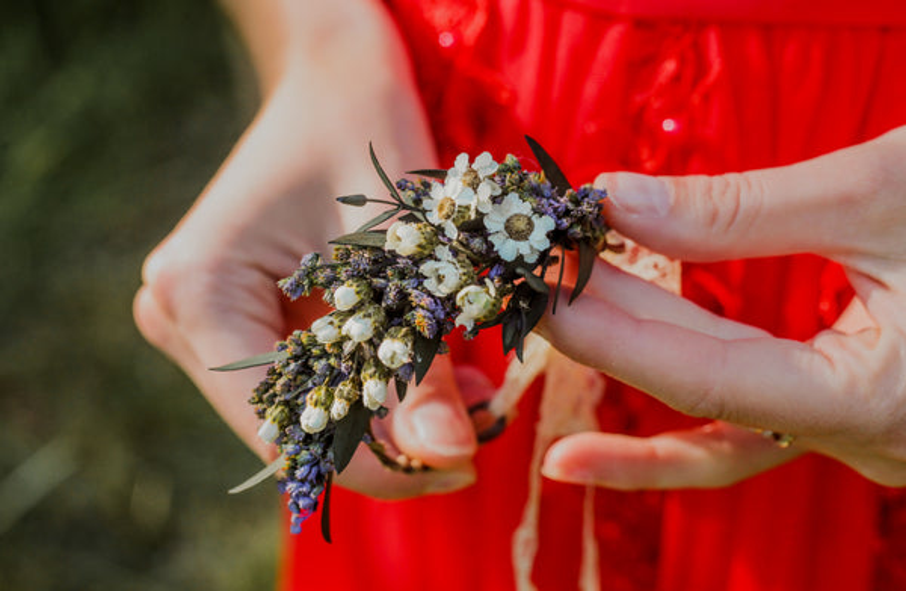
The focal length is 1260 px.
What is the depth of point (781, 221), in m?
0.30
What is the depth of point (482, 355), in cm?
37.9
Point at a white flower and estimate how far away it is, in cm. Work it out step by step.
Pixel: (518, 228)
Edge pixels: (493, 207), (542, 250)
Span in pixels = sqrt((542 - 493)^2 + (250 - 207)^2) = 65 px
Real span: about 1.4 cm
Distance = focal length * real span / span in pixels = 1260 * 1.4 / 65 = 27.1 cm
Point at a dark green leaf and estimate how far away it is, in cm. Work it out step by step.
Pixel: (254, 362)
Edge pixels: (212, 371), (289, 354)
Span in pixels = sqrt((289 - 212)^2 + (371 - 354)^2) = 79 px
Real span: about 1.8 cm
Distance = focal length * real span / span in pixels = 1260 * 1.8 / 79 = 28.7 cm
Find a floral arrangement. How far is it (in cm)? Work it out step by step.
Pixel: (412, 304)
Edge pixels: (234, 488), (557, 168)
Span in pixels = sqrt((557 - 234)^2 + (488 - 168)^2) = 455 px
Real span: about 10.0 cm
Distance = focal length * real span / span in pixels = 1260 * 10.0 / 455 = 27.7 cm
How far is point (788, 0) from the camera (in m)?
0.32
